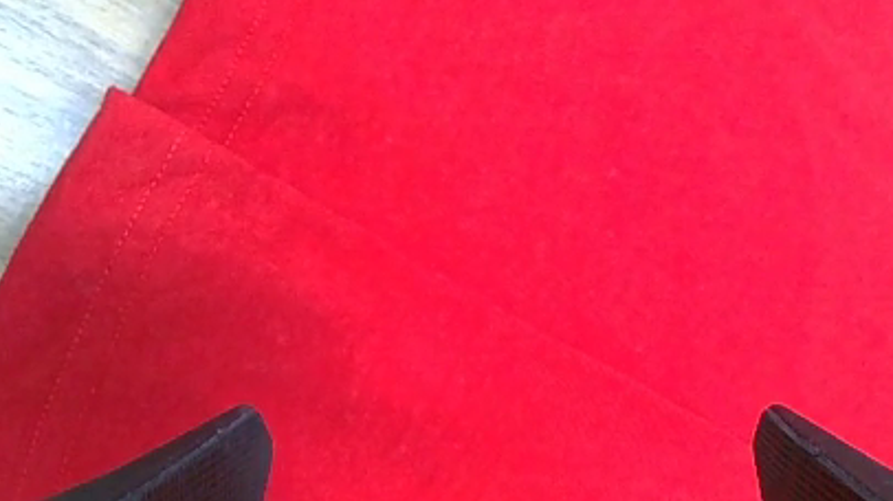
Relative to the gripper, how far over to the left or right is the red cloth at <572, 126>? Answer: 15 millimetres right.
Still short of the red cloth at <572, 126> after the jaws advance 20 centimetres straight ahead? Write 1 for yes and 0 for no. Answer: 0
